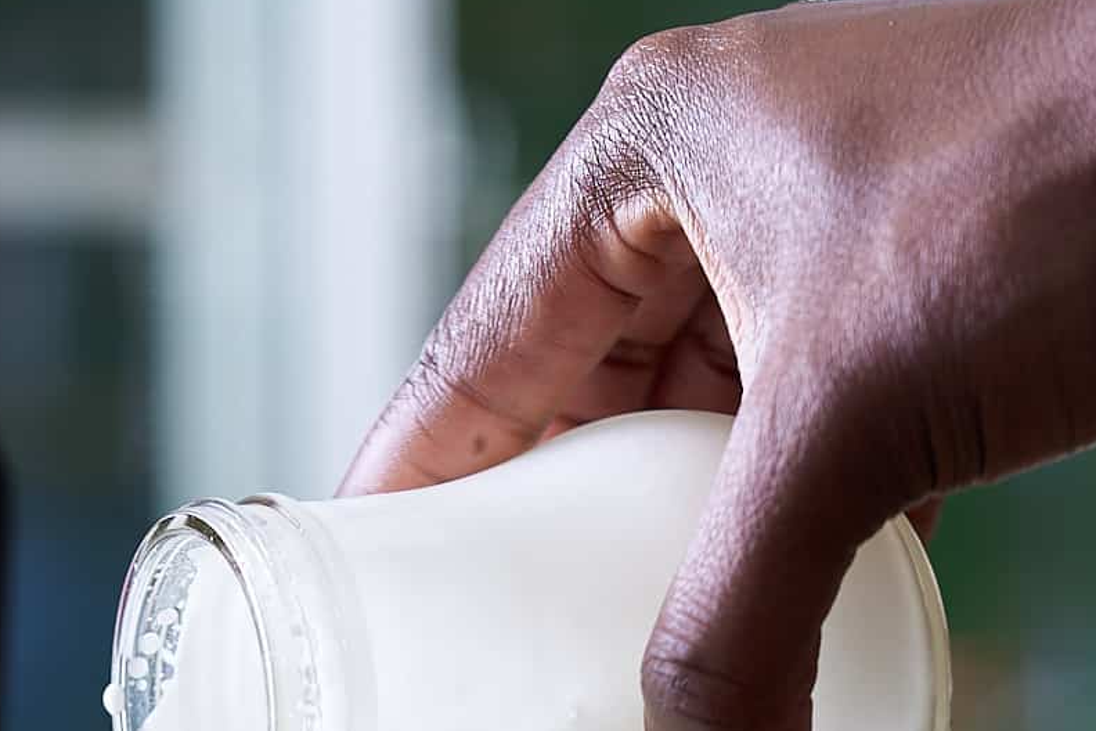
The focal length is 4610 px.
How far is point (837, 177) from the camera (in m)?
0.531
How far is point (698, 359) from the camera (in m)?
0.656
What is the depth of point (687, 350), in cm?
65.6
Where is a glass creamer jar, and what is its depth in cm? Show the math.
Position in the image: (497, 698)
Edge pixels: (116, 676), (944, 720)
Size in the image = √((944 − 116)² + (720 − 676)²) = 829 px
True size ≈ 9.9 cm
Depth = focal length × true size ÷ size in the image = 4610 × 9.9 ÷ 829 = 55.1 cm
